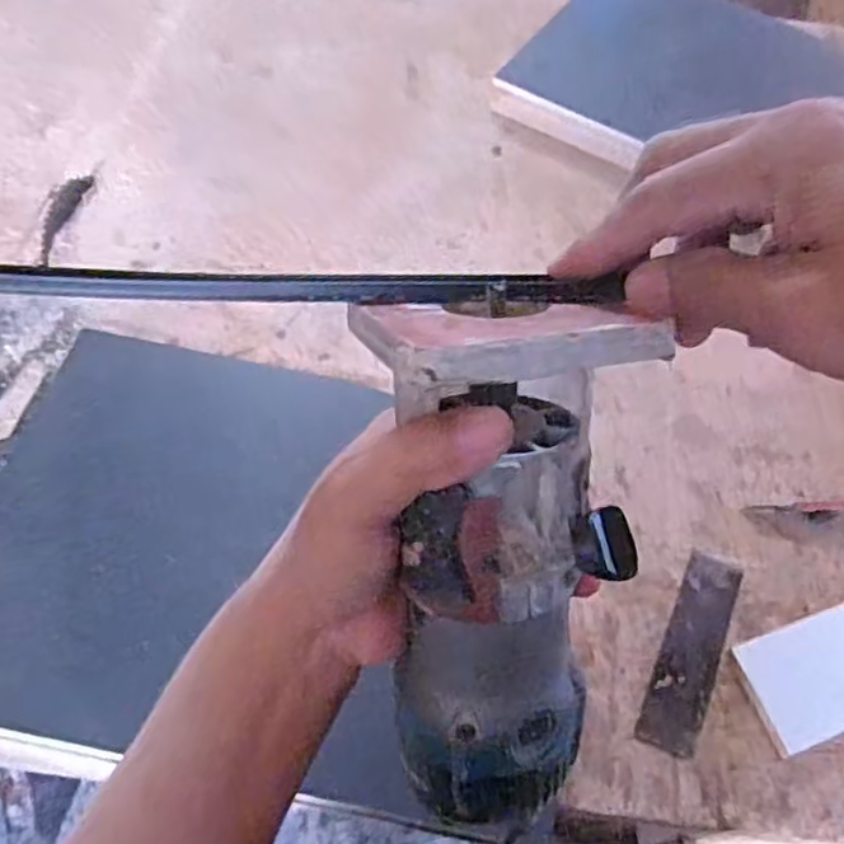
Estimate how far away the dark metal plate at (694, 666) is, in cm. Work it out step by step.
Opposite edges: (721, 558), (661, 751)
Actual span: about 18.7 cm
Apparent span = sqrt((721 - 661)^2 + (751 - 558)^2) = 202 px
Focal length: about 800 px
Distance from the camera = focal length * actual span / apparent span = 800 * 18.7 / 202 = 74.1 cm
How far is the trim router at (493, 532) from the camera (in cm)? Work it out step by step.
Opposite edges: (516, 308), (516, 824)
Actual span: about 19.3 cm
Apparent span = 824 - 308 = 516 px
Distance from the camera = focal length * actual span / apparent span = 800 * 19.3 / 516 = 29.9 cm
